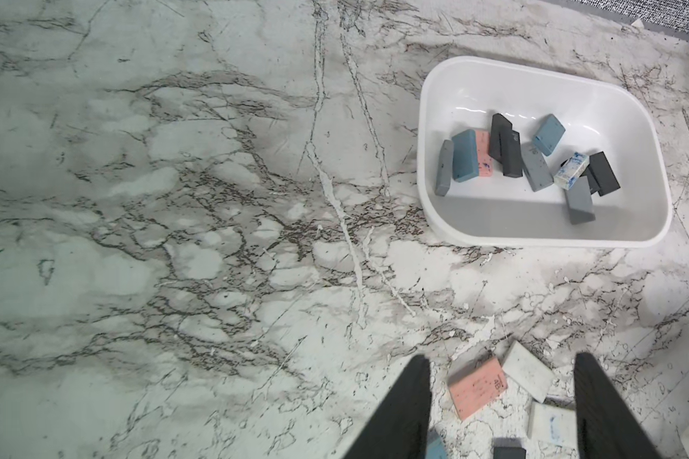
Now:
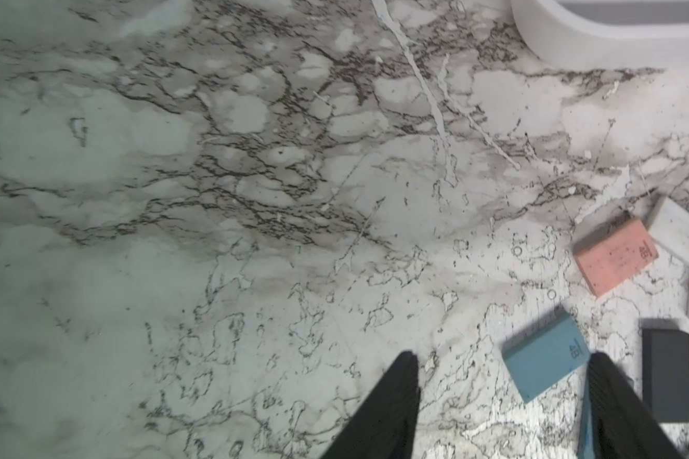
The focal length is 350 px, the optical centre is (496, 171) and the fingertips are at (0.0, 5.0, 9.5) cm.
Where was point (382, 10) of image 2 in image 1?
[329, 191]
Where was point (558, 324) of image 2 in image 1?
[430, 444]
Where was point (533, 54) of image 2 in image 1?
[433, 232]
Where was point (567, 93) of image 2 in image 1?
[455, 260]
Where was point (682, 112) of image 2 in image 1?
[533, 277]
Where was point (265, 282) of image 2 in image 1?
[186, 410]
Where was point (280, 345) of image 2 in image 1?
out of view
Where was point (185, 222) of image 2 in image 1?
[125, 355]
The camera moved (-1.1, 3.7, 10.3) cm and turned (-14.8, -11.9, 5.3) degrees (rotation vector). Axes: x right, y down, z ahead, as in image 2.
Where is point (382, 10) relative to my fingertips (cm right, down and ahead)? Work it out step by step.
Match in image 1: (329, 191)
Lens distortion: small, but non-square pixels can throw off triangulation
Estimated depth ~ 20.8 cm
Right of the camera ~ -6.8 cm
Down from the camera ~ -9.0 cm
Offset = (right, down, depth) - fingertips = (-6.8, -9.0, 20.8) - (0.0, 5.0, 9.5) = (-6.8, -14.0, 11.3) cm
Would the fingertips close on that exact spot? no
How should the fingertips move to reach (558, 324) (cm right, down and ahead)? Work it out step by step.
Match in image 1: (430, 444)
Lens distortion: small, but non-square pixels can throw off triangulation
Estimated depth ~ 18.9 cm
Right of the camera ~ 3.3 cm
Down from the camera ~ 7.7 cm
Offset = (right, down, depth) - fingertips = (3.3, 7.7, 18.9) - (0.0, 5.0, 9.5) = (3.3, 2.7, 9.4) cm
Would the fingertips close on that exact spot? no
